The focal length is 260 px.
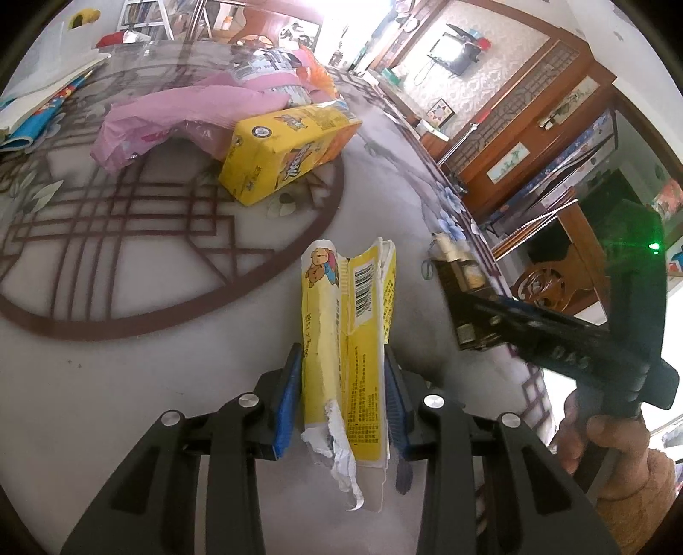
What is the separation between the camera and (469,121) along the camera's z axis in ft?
6.37

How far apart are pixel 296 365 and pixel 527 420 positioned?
27.5 centimetres

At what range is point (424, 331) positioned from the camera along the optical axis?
0.20 meters

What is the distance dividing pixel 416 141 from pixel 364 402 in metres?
0.49

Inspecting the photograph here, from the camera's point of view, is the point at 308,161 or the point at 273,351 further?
the point at 308,161

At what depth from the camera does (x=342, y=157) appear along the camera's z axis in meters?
0.27

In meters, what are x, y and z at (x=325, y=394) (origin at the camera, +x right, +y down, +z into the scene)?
(-0.007, 0.042, 0.097)

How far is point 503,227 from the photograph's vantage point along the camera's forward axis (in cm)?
232.9

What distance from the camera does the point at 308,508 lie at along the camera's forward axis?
9.8 cm

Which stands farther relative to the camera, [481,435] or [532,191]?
[532,191]

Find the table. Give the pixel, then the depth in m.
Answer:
[127, 363], 0.092 m

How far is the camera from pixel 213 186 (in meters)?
0.17

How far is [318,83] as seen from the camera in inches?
9.16

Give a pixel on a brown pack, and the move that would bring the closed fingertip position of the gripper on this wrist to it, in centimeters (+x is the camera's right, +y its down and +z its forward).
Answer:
[459, 273], offset (7.9, -4.4, 3.3)

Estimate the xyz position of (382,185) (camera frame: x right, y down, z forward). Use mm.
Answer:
(46, -114, 275)

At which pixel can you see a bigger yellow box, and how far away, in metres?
(286, 154), 0.148 metres

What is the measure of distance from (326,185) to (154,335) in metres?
0.18

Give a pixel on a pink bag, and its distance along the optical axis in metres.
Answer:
(192, 115), 0.113 metres

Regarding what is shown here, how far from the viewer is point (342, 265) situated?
0.467 ft

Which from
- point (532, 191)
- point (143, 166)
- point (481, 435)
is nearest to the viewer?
point (481, 435)

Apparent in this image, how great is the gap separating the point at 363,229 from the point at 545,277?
66.5 centimetres

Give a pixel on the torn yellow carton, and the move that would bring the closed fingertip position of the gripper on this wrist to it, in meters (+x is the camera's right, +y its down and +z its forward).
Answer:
(350,341), offset (0.004, -0.010, -0.013)
